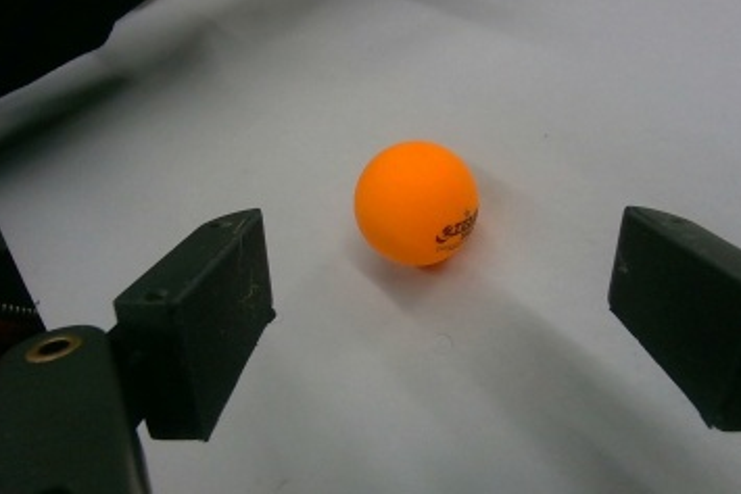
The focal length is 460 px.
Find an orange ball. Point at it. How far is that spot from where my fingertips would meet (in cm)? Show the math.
Where the fingertips would meet: at (444, 270), depth ≈ 11.2 cm
Orange ball: at (416, 203), depth ≈ 12.8 cm
Forward = object depth − fingertip depth = 12.8 − 11.2 = 1.6 cm
Right of the fingertips ≈ -0.7 cm
Down from the fingertips ≈ -1.8 cm
Distance = √(forward² + right² + down²) = √(1.6² + (-0.7)² + (-1.8)²) = 2.5 cm
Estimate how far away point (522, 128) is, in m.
0.178
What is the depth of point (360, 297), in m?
0.156
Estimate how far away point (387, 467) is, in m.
0.125
